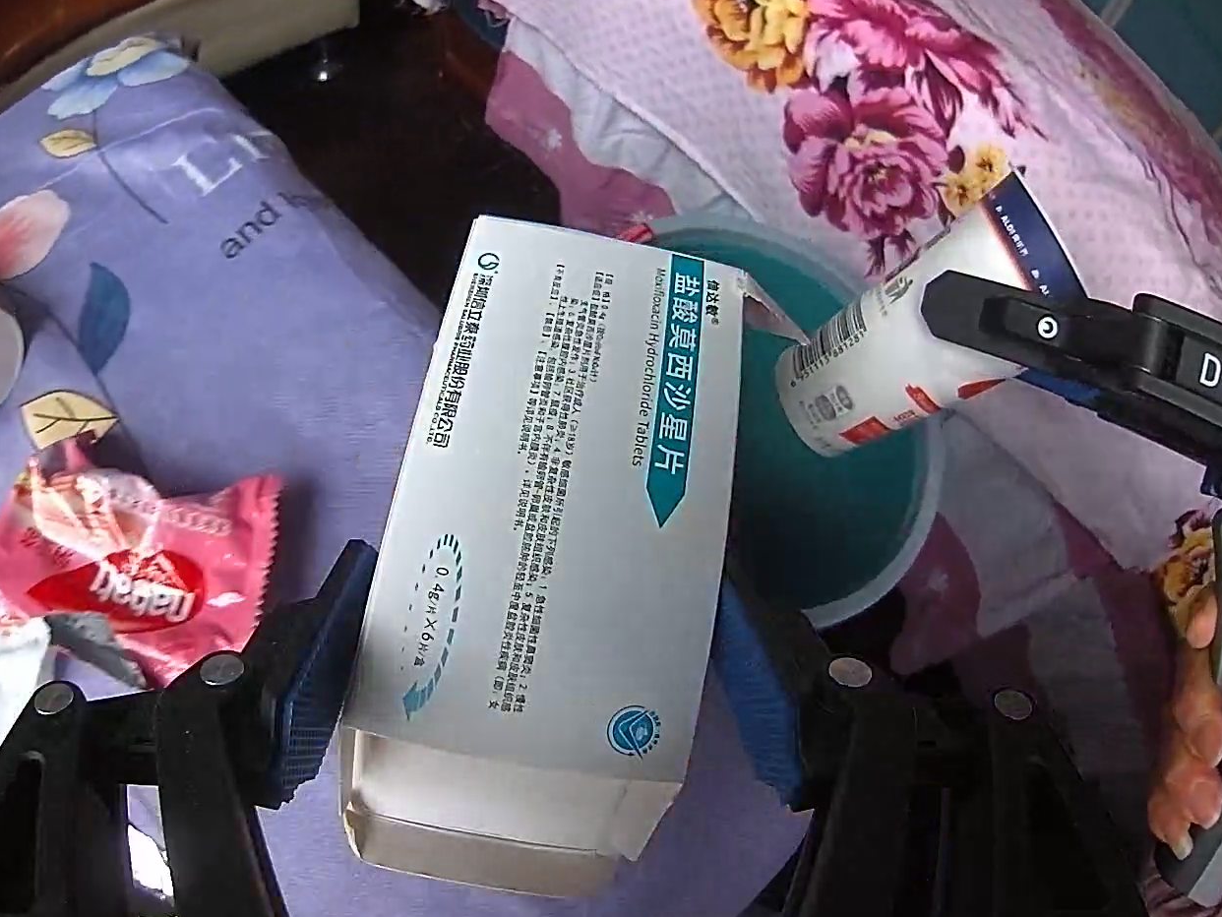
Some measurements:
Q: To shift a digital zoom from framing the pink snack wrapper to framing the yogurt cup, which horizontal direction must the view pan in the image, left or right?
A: right
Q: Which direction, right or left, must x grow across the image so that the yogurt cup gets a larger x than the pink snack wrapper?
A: right
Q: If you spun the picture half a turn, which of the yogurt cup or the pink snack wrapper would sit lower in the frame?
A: the yogurt cup
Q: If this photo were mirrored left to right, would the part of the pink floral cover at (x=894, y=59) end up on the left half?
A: yes
